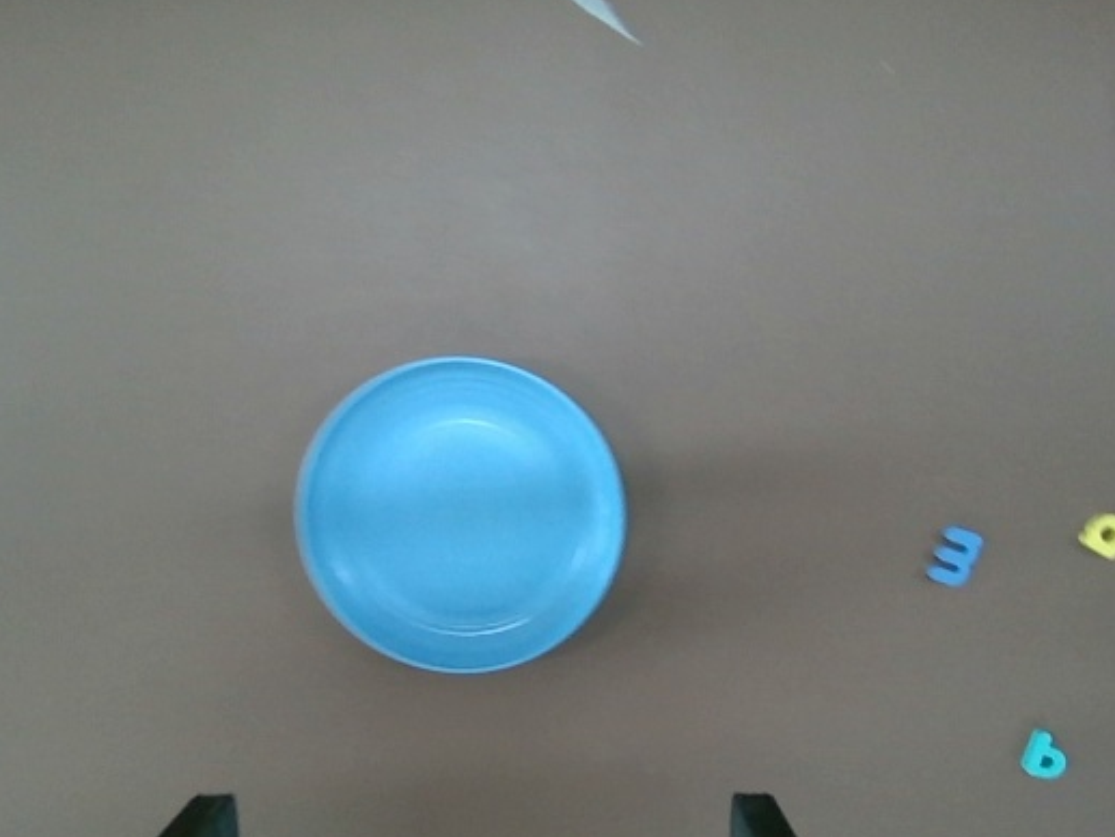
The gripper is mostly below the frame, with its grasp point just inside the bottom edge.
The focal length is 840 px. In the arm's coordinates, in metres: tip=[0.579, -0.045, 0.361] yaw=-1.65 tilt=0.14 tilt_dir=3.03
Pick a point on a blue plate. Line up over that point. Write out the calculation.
Blue plate: pixel (458, 508)
Where the gripper would land: (525, 462)
Offset right in the image: about -0.043 m
Offset up in the image: about -0.028 m
Image right, in the arm's axes = (cos(yaw), sin(yaw)) = (cos(-1.65), sin(-1.65)) = (-0.079, -0.997)
Image up, in the arm's axes = (-sin(yaw), cos(yaw)) = (0.997, -0.079)
Move = offset right * image right + offset up * image up = -0.043 * (-0.079, -0.997) + (-0.028) * (0.997, -0.079) = (-0.025, 0.045) m
Goal = tip + move = (0.579, -0.045) + (-0.025, 0.045) = (0.554, 0.000) m
Distance to move = sqrt((-0.025)^2 + 0.045^2) = 0.051 m
Lined up before the move (within 0.02 m)? 0.051 >= 0.02, so no
